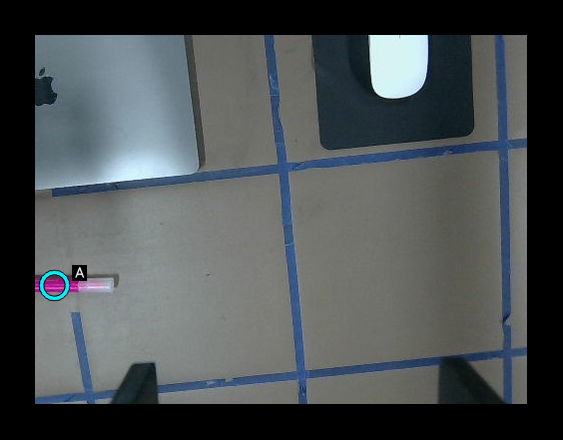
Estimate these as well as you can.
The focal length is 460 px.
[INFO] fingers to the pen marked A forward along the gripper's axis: 34 cm
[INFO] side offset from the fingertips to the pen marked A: 24 cm to the left
